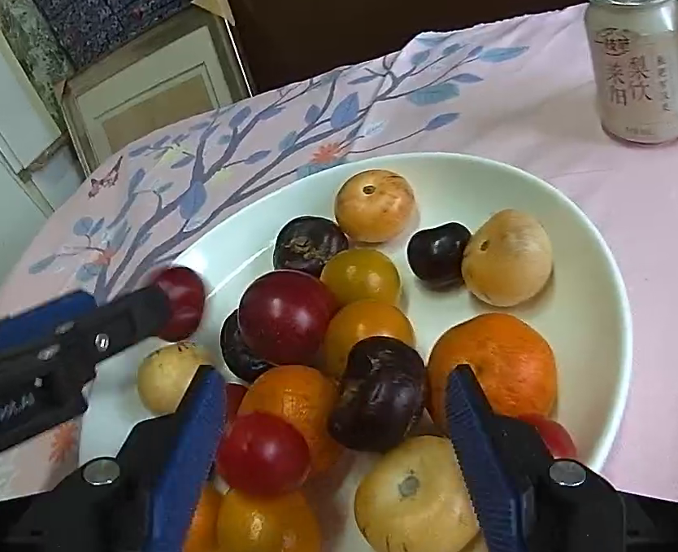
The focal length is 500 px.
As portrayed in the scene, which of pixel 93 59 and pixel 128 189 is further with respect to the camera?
pixel 93 59

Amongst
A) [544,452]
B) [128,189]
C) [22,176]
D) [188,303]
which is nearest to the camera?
[544,452]

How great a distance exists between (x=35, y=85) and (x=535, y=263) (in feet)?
5.175

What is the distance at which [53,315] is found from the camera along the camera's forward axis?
0.212 m

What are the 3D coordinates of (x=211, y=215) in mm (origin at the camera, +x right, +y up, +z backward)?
(-103, 49, -397)

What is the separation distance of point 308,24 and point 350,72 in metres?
0.656

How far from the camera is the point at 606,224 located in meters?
0.230

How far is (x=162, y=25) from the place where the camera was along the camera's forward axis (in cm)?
106.4

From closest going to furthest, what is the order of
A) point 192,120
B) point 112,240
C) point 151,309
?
point 151,309
point 112,240
point 192,120

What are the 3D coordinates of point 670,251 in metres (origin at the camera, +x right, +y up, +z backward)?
(0.157, 0.010, -0.200)

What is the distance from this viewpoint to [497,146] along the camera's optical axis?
1.009ft

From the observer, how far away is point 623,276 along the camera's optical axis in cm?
20.4

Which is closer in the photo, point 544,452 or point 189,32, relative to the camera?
point 544,452

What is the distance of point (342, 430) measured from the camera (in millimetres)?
162

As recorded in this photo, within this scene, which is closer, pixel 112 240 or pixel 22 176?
pixel 112 240

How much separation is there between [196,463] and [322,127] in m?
0.364

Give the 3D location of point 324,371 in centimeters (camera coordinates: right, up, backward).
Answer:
(-0.6, -3.8, -19.7)

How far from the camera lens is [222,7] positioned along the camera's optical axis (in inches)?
39.52

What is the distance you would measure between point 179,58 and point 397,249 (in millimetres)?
1067

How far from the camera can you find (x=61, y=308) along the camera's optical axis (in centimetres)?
21.6

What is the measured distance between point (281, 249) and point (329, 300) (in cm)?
8.3

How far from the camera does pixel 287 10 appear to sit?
39.58 inches

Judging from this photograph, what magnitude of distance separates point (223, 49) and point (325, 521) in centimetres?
110.2
